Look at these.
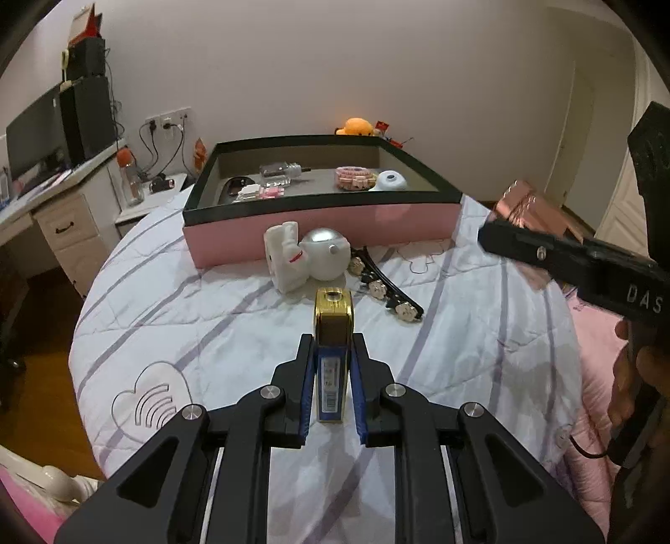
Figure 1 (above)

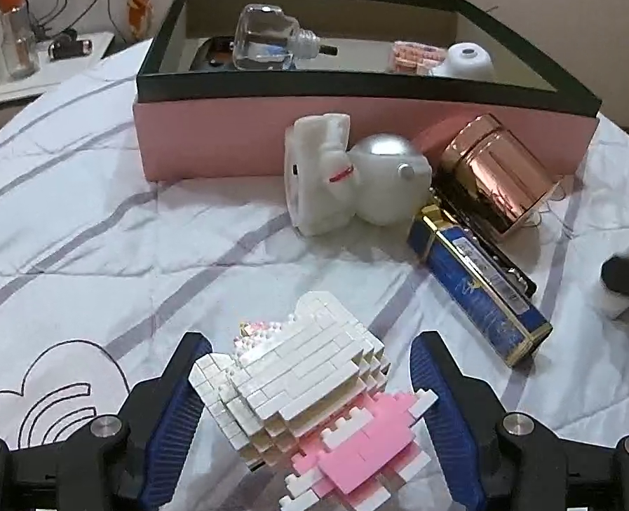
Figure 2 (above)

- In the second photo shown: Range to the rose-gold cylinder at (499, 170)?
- About 7.1 in from the camera.
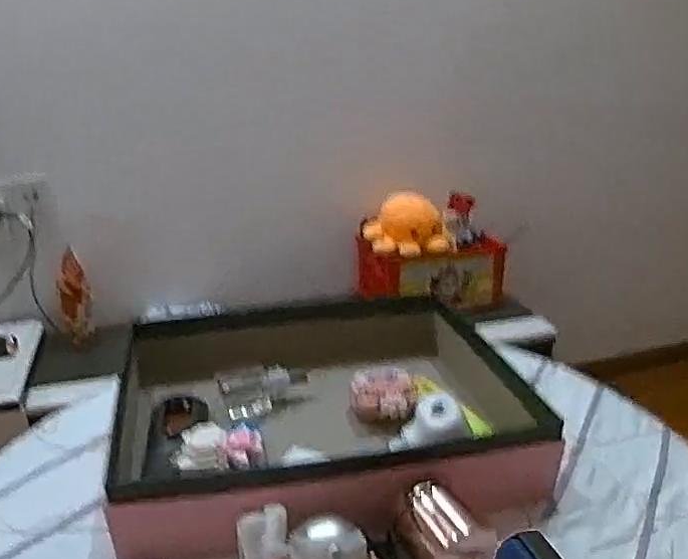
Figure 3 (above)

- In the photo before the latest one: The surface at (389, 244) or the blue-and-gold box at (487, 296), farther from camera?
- The farther one is the surface at (389, 244).
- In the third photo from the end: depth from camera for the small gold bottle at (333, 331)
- About 4.0 in from the camera.
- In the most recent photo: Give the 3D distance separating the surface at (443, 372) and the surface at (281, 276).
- It comes to 40.2 in.
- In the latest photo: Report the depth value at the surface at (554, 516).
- I'd say 13.8 in.
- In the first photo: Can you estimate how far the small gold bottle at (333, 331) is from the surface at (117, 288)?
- Somewhere around 8.6 in.
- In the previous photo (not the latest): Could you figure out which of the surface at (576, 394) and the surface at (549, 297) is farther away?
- The surface at (549, 297) is more distant.
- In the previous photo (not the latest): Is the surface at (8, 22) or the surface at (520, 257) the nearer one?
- The surface at (520, 257), I think.
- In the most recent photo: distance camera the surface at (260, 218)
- Its depth is about 57.3 in.
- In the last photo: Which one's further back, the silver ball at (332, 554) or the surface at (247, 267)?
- The more distant is the surface at (247, 267).
